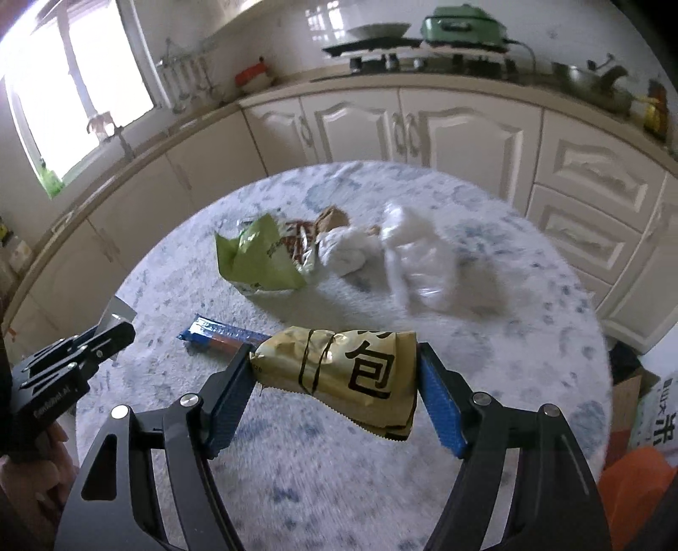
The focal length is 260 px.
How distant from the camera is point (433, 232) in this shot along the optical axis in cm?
17.5

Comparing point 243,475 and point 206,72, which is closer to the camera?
point 243,475

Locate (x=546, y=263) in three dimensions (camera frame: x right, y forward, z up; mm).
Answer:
(184, 170, 13)

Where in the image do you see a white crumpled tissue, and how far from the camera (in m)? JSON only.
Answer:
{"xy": [341, 252], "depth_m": 0.199}

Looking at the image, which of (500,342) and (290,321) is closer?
(500,342)

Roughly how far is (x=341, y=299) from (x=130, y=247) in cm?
108.7

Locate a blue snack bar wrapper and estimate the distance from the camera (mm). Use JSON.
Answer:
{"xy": [222, 333], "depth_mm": 189}

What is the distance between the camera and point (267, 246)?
181 millimetres

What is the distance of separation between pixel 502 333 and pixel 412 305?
0.069 m

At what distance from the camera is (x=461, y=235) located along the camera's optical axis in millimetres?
214

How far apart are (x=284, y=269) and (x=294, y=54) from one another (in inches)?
64.78

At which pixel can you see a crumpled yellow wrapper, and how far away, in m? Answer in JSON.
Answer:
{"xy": [339, 373], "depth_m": 0.092}

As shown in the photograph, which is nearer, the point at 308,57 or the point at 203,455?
the point at 203,455

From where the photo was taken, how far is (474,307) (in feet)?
0.544

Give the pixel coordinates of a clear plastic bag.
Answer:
(424, 263)

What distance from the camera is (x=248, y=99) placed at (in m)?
0.925

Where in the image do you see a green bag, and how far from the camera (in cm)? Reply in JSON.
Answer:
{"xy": [258, 259], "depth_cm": 18.3}

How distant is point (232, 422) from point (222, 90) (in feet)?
6.135

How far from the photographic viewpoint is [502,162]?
1.772 ft

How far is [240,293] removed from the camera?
23.0 centimetres

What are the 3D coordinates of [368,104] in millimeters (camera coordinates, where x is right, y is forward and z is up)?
(111, 669, 531)

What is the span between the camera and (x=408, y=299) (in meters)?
0.185
